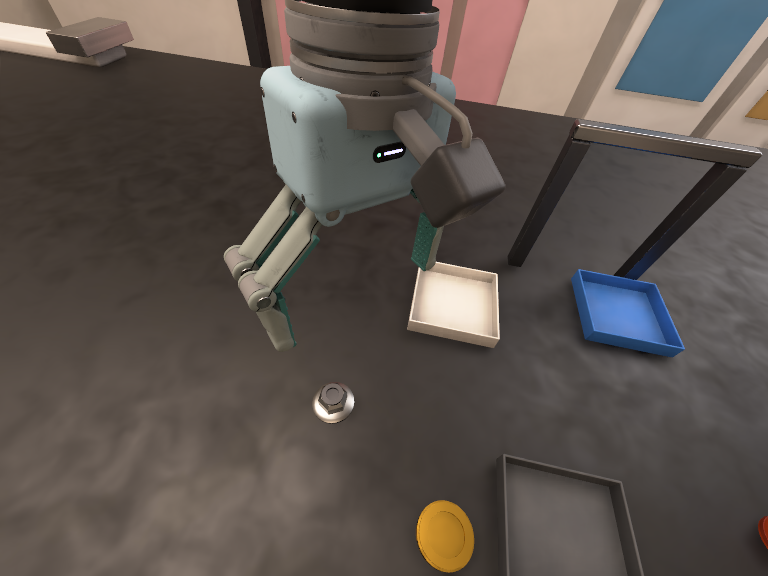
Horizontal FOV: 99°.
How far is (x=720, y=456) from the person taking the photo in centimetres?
40.8

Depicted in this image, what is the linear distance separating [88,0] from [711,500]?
12.466 ft

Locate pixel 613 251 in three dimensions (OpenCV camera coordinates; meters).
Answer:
(0.450, -0.072, 0.646)

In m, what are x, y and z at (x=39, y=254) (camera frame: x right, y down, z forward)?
(-0.558, -0.054, 0.533)

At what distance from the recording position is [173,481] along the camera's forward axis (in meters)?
0.349

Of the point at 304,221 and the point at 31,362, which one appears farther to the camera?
the point at 31,362

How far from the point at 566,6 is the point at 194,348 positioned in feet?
8.252

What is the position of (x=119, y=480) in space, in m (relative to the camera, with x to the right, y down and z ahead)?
(-0.278, 0.202, 0.346)

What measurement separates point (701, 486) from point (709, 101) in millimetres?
2654

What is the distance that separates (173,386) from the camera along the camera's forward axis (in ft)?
1.354

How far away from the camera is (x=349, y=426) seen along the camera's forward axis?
1.305 ft

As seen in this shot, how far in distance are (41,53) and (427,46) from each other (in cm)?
154.6

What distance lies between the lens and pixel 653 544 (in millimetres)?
345

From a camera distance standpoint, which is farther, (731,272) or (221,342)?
(731,272)

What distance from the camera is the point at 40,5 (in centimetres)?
242.0

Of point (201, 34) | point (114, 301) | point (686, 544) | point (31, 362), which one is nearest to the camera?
point (686, 544)

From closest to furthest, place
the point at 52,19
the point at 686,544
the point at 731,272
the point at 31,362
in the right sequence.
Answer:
the point at 686,544, the point at 31,362, the point at 731,272, the point at 52,19

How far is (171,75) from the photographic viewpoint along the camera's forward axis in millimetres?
1034

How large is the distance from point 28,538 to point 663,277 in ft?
3.081

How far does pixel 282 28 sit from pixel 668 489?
2.872 meters

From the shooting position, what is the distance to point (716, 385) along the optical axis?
472 mm

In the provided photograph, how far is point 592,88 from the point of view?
7.586 feet

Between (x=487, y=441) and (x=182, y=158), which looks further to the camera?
(x=182, y=158)
